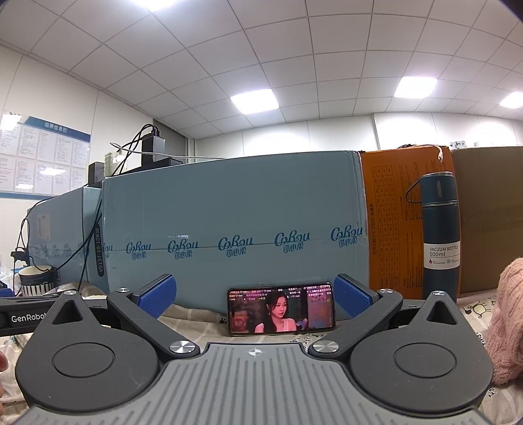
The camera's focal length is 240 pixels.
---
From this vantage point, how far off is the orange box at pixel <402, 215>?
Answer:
Around 0.34 meters
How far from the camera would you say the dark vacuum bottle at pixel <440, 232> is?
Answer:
Around 0.28 meters
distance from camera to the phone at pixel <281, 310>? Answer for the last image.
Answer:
Around 0.34 meters
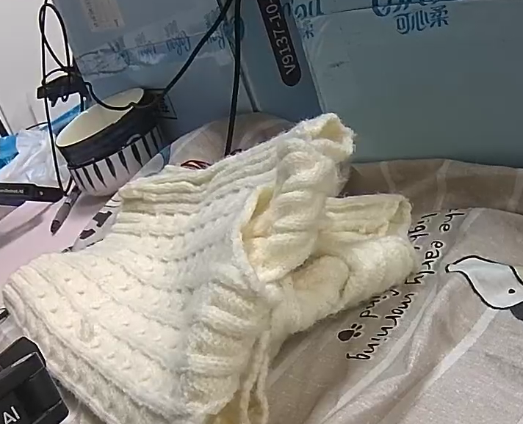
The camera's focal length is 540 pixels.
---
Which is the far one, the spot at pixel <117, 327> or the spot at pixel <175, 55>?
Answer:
The spot at pixel <175, 55>
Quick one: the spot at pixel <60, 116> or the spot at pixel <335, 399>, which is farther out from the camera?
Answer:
The spot at pixel <60, 116>
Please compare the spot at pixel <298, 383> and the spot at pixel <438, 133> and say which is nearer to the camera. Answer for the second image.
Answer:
The spot at pixel <298, 383>
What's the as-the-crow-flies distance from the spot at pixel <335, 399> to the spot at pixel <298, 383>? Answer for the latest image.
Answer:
Around 0.02 meters
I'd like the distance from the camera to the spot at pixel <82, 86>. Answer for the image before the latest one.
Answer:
Around 1.96 meters
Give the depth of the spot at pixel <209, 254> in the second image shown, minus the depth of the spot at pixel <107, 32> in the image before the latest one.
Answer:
-1.16 meters
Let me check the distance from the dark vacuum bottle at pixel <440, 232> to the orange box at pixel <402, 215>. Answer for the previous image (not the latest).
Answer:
Around 0.07 meters
